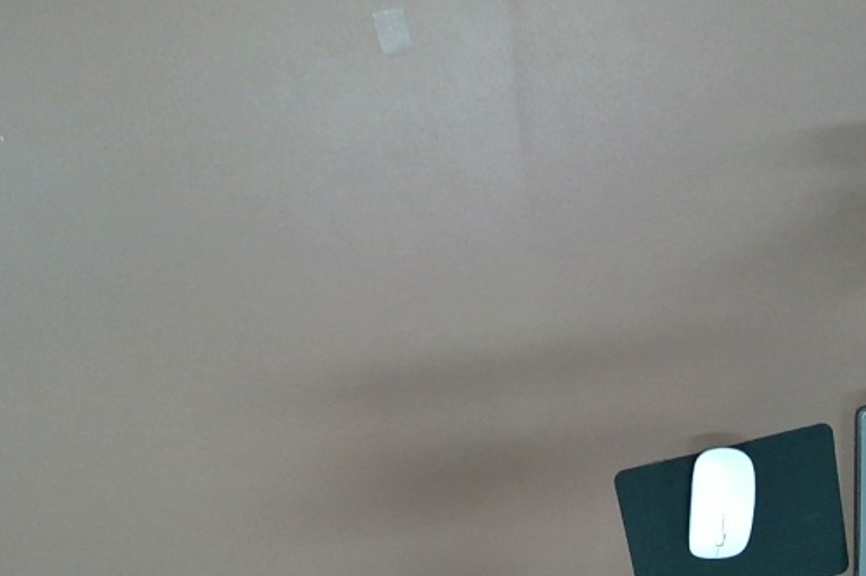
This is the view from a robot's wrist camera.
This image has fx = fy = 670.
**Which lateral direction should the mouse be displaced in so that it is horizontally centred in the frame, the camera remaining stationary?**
Left

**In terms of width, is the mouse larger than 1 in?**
Yes

